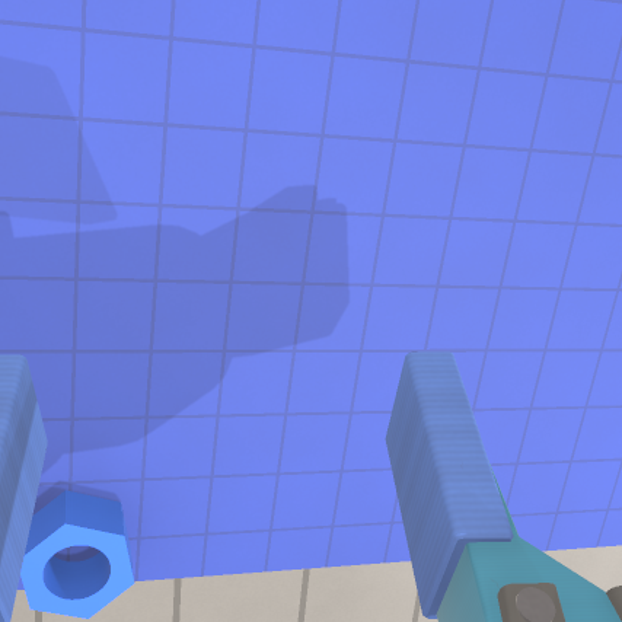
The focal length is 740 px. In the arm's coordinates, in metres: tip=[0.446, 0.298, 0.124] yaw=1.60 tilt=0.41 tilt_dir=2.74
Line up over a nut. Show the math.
Nut: pixel (79, 577)
Going straight down, the gripper lands at: (179, 297)
Error right in the picture ~ -0.028 m
Error up in the picture ~ -0.073 m
Picture right, in the arm's axes = (cos(yaw), sin(yaw)) = (cos(1.60), sin(1.60)) = (-0.029, 1.000)
Picture up, in the arm's axes = (-sin(yaw), cos(yaw)) = (-1.000, -0.029)
Move = error right * picture right + error up * picture up = -0.028 * (-0.029, 1.000) + (-0.073) * (-1.000, -0.029) = (0.074, -0.026) m
Target = tip + move = (0.446, 0.298) + (0.074, -0.026) = (0.520, 0.272) m
Distance to move = sqrt(0.074**2 + (-0.026)**2) = 0.078 m
Lined up before moving (within 0.02 m)? 0.078 >= 0.02, so no
